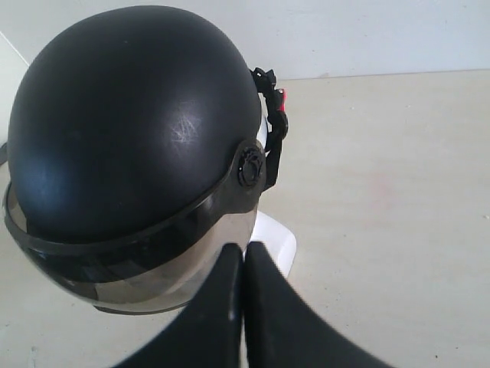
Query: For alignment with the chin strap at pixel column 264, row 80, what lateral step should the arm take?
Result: right 0.026 m
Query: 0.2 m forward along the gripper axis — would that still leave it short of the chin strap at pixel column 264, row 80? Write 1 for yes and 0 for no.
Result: 1
